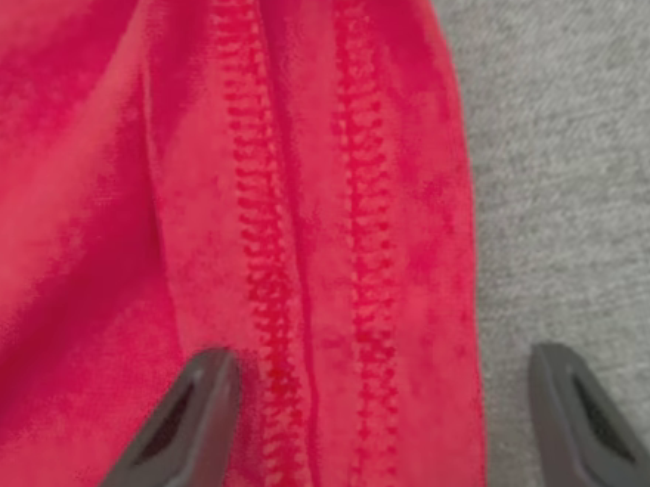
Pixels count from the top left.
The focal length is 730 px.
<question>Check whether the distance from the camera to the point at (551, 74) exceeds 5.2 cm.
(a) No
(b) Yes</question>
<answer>(b) Yes</answer>
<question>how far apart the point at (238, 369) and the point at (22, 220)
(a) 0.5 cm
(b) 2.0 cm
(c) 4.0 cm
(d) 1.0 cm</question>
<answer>(c) 4.0 cm</answer>
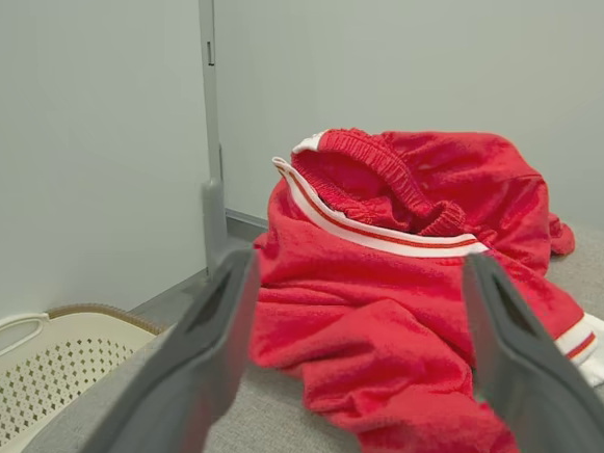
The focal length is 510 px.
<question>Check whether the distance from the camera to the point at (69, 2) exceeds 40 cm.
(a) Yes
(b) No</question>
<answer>(a) Yes</answer>
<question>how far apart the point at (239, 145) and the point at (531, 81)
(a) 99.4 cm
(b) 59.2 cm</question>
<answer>(b) 59.2 cm</answer>
